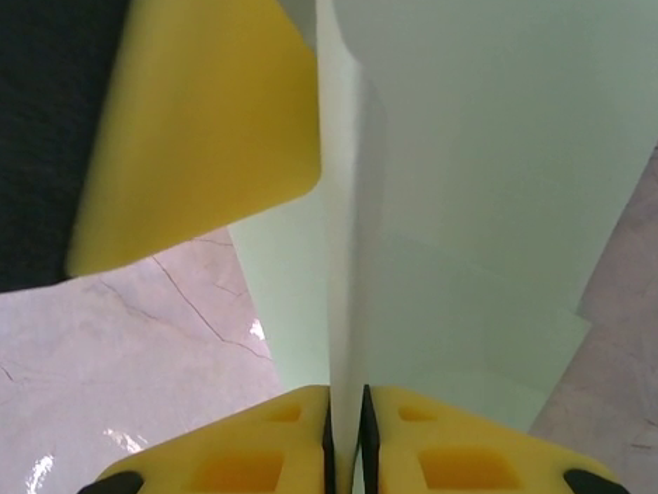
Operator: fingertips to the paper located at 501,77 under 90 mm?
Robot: Yes
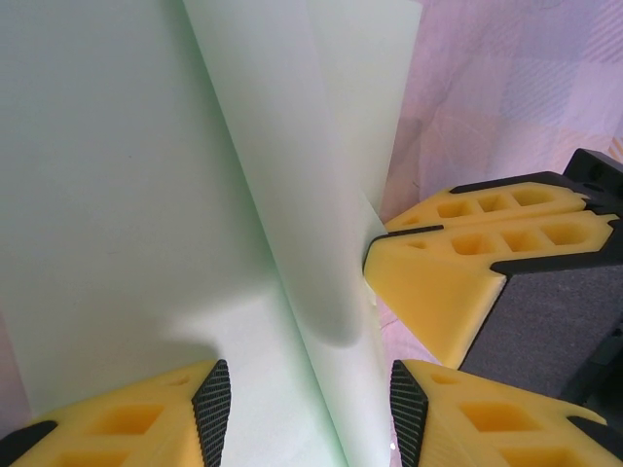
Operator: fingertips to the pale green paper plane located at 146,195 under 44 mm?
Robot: No
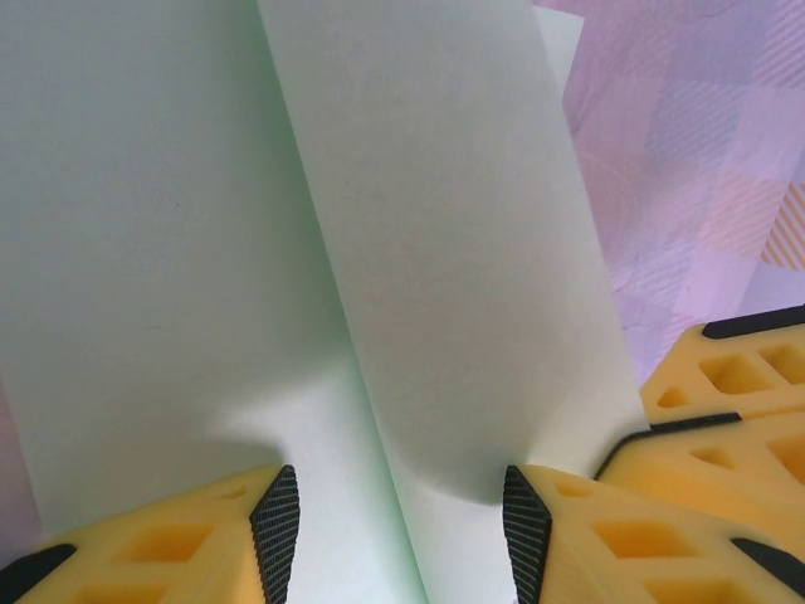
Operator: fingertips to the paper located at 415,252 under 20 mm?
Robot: No
